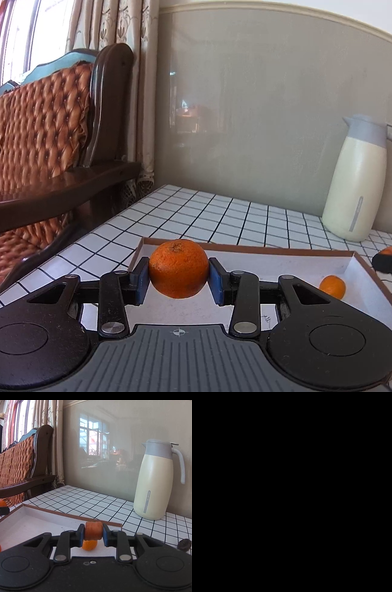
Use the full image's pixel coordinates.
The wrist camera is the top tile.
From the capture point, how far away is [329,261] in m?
0.28

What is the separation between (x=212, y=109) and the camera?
0.57 metres

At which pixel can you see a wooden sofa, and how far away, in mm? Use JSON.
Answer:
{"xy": [28, 135], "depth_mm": 530}

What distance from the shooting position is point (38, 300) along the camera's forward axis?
0.215 ft

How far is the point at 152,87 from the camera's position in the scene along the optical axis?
1.866 feet

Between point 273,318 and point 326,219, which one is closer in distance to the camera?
point 273,318

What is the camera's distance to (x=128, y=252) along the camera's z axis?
321mm

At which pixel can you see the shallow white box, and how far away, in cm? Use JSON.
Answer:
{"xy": [284, 259], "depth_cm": 28.5}

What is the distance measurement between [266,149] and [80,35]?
67.1 cm

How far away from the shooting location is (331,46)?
1.346 feet

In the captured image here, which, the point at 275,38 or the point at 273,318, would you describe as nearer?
the point at 273,318

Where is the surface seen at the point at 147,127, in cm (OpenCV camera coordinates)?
(-13.2, -19.3, 60.2)

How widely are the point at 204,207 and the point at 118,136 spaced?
294 millimetres

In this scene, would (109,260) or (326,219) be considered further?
(326,219)

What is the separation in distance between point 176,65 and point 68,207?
0.47 meters

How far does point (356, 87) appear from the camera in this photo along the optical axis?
42.3 cm

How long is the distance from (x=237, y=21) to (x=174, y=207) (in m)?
0.53

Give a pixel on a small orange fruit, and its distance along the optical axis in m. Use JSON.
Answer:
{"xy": [332, 286], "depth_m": 0.235}

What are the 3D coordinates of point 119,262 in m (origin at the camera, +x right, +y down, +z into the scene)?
(-0.106, 0.093, 0.295)

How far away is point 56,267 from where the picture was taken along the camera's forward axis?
0.849ft
